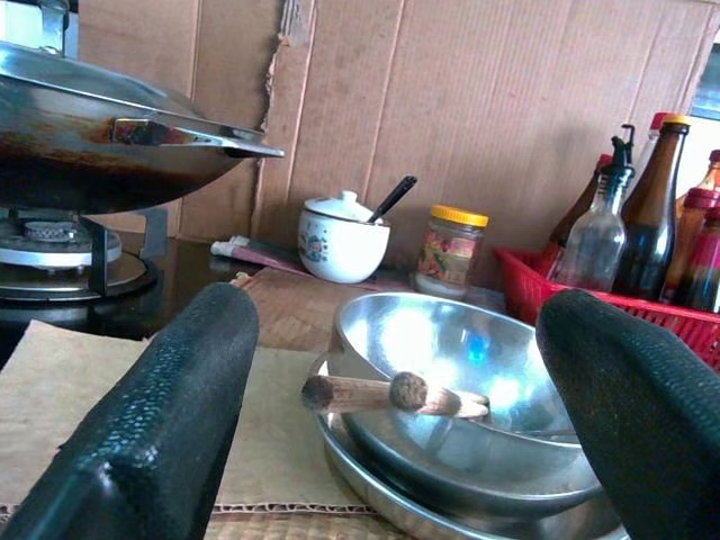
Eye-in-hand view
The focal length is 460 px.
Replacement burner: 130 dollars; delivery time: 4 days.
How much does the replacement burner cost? 130 dollars
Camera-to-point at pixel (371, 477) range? 17.6 cm
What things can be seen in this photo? A wok on a gas stove, a white lidded pot, a jar, metal bowls, wooden-ended utensils, bottles in a basket and cardboard.
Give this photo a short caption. Kitchen counter with cookware and bottles
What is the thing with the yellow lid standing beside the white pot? A jar
